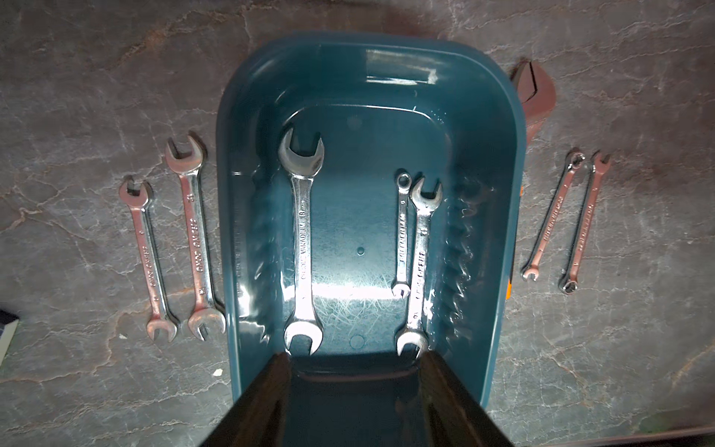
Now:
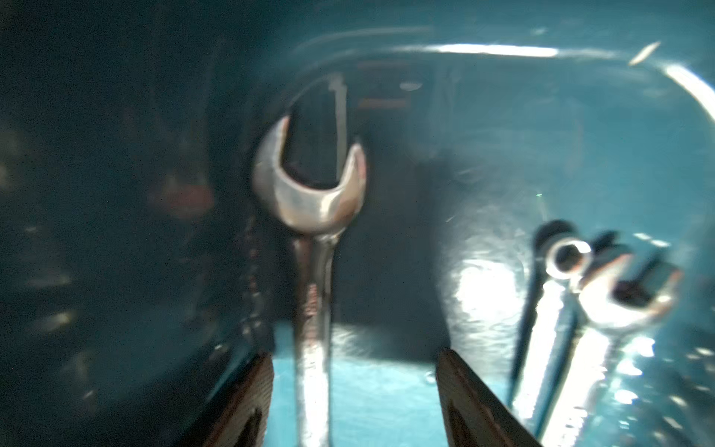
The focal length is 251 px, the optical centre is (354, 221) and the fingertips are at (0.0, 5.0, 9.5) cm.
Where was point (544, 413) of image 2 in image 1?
[412, 250]
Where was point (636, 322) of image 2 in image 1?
[432, 206]
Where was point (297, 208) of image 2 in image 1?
[296, 164]
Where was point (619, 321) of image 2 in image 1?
[427, 206]
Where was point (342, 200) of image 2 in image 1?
[315, 161]
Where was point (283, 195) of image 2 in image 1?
[290, 158]
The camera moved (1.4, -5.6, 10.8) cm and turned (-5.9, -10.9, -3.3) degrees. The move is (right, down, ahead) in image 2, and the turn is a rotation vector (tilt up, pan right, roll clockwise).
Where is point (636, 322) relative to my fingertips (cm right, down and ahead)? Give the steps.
Same point in image 1: (432, 206)
Lens distortion: small
With the camera's turn undone = (432, 206) rotated by (5.9, 10.9, 3.3) degrees = (491, 184)
Shift in x = 491 - 636 = -145 px
Pixels from centre = 491 - 354 = 137 px
Depth = (focal length * move right - pixels from centre * move ahead) / shift = (251 * 1.4 - 137 * 10.8) / (-145) = (351.4 - 1479.6) / (-145) = -1128.2 / (-145) = 7.8 cm
Right of the camera: about 8.8 cm
Down from the camera: about 2.9 cm
Offset = (right, down, depth) - fingertips = (8.8, 2.9, 7.8) - (0.0, 5.0, 9.5) = (8.8, -2.1, -1.7) cm
Between the fingers? no
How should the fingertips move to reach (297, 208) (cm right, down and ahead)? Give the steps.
Same point in image 1: (296, 164)
Lens distortion: small, but non-square pixels can throw off triangulation
Estimated depth: about 7.8 cm
Right of the camera = (x - centre x) * depth / focal length = (297 - 354) * 7.8 / 251 = -1.8 cm
Down from the camera = (y - centre y) * depth / focal length = (208 - 221) * 7.8 / 251 = -0.4 cm
Offset = (right, down, depth) - fingertips = (-1.8, -0.4, 7.8) - (0.0, 5.0, 9.5) = (-1.8, -5.4, -1.7) cm
Between the fingers? no
